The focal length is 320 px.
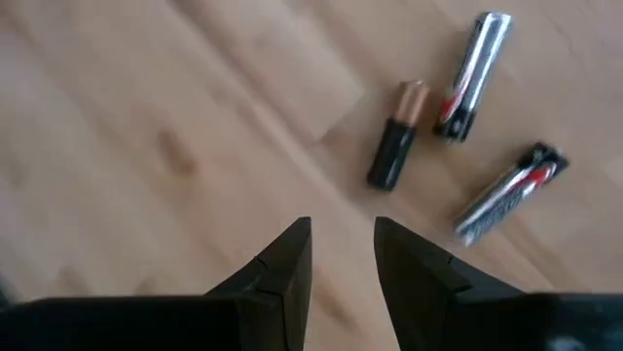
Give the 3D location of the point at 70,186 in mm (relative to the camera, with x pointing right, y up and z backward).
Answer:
(-176, -7, -223)

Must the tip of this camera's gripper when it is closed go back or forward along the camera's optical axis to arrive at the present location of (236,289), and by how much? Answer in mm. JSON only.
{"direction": "back", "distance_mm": 49}

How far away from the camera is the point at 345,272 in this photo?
16.8cm

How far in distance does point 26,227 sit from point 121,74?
0.167m

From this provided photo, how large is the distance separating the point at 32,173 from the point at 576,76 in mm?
333

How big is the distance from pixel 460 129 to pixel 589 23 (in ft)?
0.185

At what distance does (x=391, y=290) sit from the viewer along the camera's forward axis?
8.8 centimetres

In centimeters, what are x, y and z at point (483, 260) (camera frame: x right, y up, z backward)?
(7.6, -3.9, -14.4)

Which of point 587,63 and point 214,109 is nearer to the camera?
point 587,63

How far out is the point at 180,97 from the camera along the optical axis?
0.177 meters

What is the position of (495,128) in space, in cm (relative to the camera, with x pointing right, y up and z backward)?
(7.4, 2.0, -13.1)

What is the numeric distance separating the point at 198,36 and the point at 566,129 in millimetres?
174

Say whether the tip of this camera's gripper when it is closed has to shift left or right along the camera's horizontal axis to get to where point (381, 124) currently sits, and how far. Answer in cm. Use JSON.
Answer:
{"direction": "right", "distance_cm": 1.9}

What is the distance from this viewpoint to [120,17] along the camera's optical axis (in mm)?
179

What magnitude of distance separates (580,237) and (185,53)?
206mm

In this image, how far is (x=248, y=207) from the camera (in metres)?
0.178

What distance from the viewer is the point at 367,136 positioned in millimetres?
149

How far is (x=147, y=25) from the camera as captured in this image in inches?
6.84

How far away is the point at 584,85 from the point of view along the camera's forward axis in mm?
118

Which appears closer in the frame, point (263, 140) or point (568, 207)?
point (568, 207)

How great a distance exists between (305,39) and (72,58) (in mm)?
157

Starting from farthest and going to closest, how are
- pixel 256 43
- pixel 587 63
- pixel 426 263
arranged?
pixel 256 43 > pixel 587 63 > pixel 426 263

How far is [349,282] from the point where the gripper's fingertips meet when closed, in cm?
7.0

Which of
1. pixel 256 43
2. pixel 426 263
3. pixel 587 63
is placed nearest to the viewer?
pixel 426 263

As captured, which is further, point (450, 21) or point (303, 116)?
point (303, 116)

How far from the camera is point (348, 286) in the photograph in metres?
0.169

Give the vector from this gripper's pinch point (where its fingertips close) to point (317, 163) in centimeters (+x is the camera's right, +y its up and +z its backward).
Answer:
(-1.0, 2.5, -5.0)
